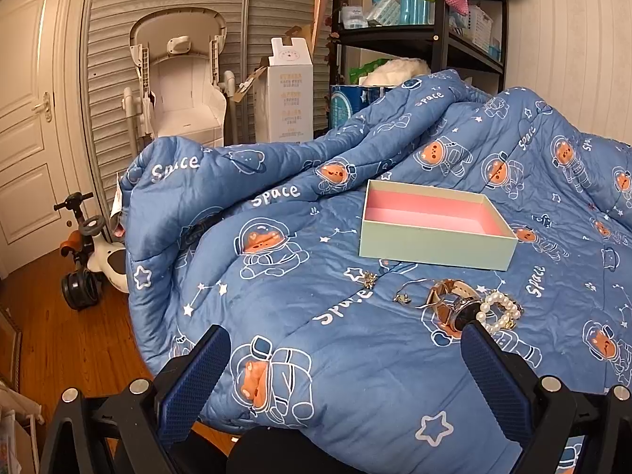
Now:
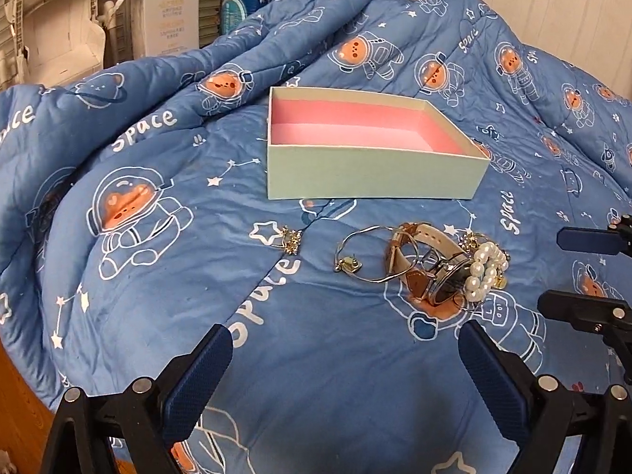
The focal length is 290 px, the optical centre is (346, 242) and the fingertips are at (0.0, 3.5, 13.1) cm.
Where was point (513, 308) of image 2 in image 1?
[516, 342]
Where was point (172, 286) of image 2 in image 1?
[291, 290]
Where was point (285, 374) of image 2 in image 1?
[348, 343]
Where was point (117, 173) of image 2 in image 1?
[257, 220]
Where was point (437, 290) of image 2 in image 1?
[455, 318]
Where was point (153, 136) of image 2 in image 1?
[283, 201]
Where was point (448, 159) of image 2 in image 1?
[487, 238]
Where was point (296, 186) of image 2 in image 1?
[377, 249]
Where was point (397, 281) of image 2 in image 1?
[431, 311]
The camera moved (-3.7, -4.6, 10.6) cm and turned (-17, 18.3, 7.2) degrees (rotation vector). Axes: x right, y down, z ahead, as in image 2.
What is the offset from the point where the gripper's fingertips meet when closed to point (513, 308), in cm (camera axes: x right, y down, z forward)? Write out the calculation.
Match in image 1: (516, 342)
Lens distortion: too large to triangulate
Estimated depth ≈ 18.2 cm
Right of the camera ≈ 12.3 cm
Down from the camera ≈ 4.8 cm
From the fingertips = (right, down, depth) − fingertips = (12.3, 4.8, 18.2) − (0.0, 3.5, 13.1) = (12.3, 1.3, 5.1) cm
Would the fingertips close on that exact spot? no
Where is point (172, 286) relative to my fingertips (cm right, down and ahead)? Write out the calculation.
Match in image 1: (291, 290)
Lens distortion: noticeable, but triangulation still works here
With the camera's turn undone = (291, 290) rotated by (17, -18.3, -7.2) degrees = (187, 217)
Shift in y = 217 − 286 = -69 px
Pixels from centre = 217 − 242 = -25 px
Depth = (focal length × move down − pixels from centre × move ahead) ÷ shift = (290 × (-4.6) − (-25) × 10.6) ÷ (-69) = (-1334 − (-265)) ÷ (-69) = -1069 ÷ (-69) = 15.5 cm
Right of the camera ≈ -10.8 cm
Down from the camera ≈ 2.7 cm
From the fingertips = (right, down, depth) − fingertips = (-10.8, 2.7, 15.5) − (0.0, 3.5, 13.1) = (-10.8, -0.8, 2.4) cm
Would the fingertips close on that exact spot? no
